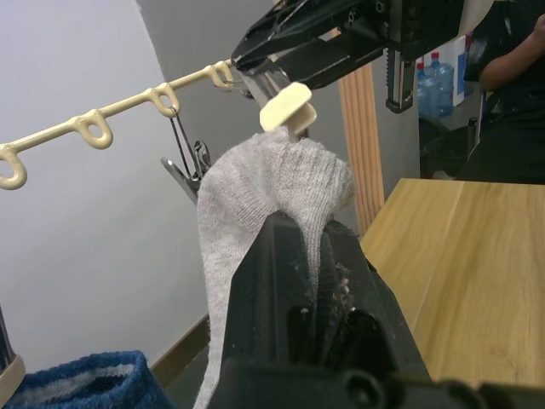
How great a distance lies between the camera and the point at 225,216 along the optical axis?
114 mm

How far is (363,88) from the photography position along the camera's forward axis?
41.7cm

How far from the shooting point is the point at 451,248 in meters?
0.38

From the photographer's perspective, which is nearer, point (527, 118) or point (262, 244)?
point (262, 244)

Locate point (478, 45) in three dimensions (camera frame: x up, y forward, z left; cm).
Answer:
(42.5, 88.1, -56.0)

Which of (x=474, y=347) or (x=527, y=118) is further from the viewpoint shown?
(x=527, y=118)

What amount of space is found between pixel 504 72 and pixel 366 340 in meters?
1.08

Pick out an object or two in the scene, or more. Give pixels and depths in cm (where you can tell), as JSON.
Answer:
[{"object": "light grey sock", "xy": [272, 187], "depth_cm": 9.5}, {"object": "clip", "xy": [286, 103]}]

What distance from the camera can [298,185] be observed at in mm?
88

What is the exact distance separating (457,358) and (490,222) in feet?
0.65

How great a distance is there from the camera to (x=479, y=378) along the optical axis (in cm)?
25.8

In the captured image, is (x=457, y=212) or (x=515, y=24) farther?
(x=515, y=24)

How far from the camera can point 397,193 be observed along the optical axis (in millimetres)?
498

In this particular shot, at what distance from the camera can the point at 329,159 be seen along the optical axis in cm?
8.9

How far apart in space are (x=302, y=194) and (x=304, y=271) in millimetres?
25

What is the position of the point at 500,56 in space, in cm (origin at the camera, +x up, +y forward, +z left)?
(38.8, 86.3, -60.7)

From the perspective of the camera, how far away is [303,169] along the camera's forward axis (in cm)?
9.0

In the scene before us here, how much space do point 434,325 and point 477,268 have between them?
0.300 ft
